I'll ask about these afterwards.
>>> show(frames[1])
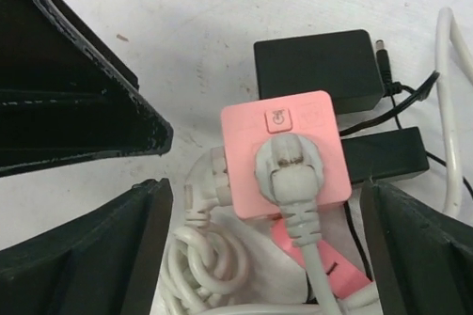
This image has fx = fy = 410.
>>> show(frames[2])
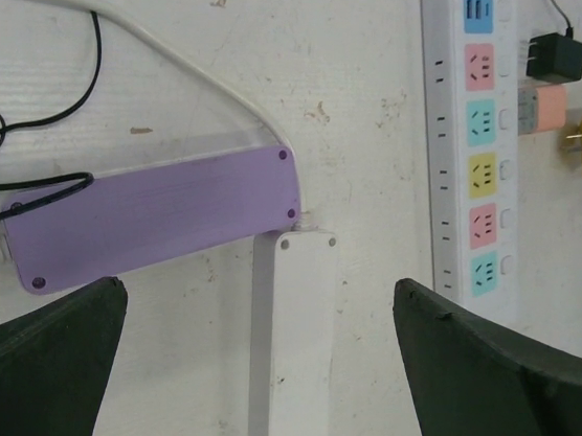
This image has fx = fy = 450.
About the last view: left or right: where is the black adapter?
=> right
